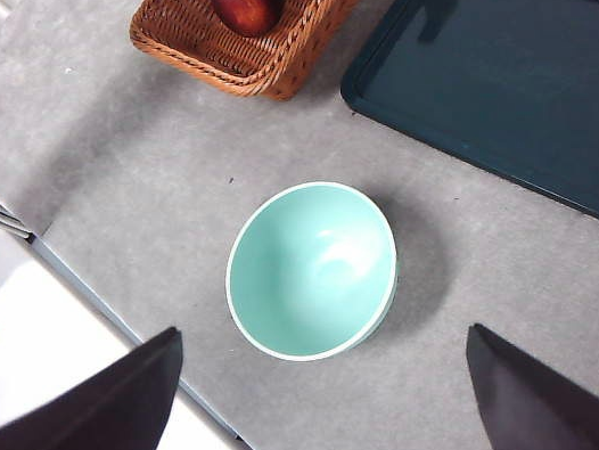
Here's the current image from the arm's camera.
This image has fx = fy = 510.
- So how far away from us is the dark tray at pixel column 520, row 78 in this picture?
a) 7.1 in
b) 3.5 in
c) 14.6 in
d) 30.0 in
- c
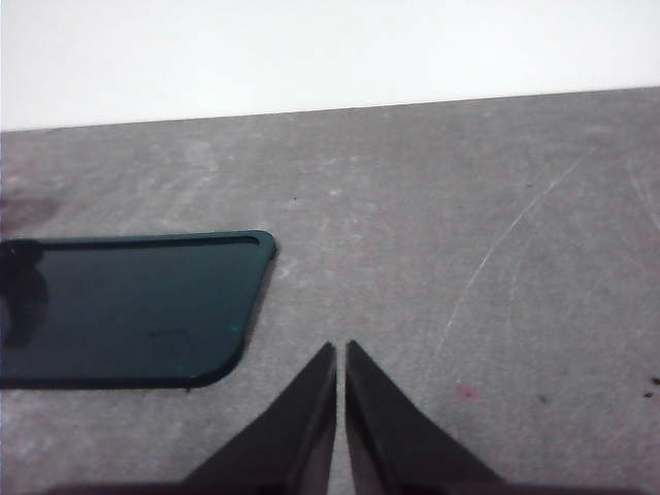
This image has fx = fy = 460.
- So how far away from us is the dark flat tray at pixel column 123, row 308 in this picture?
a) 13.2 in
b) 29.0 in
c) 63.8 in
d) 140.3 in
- a
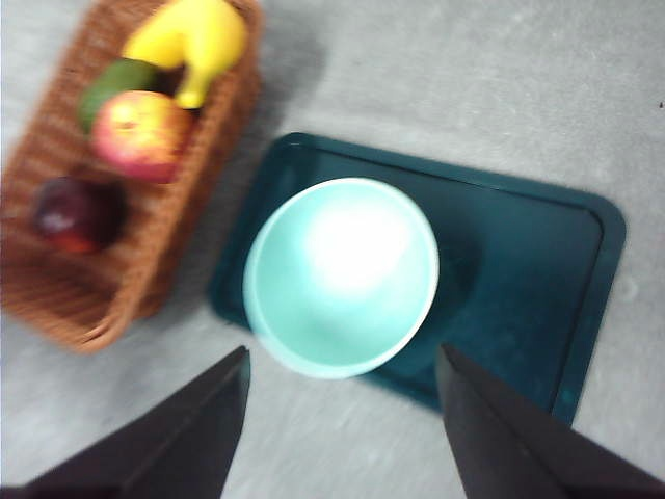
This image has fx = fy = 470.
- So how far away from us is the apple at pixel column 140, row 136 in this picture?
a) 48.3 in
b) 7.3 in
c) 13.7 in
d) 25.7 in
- c
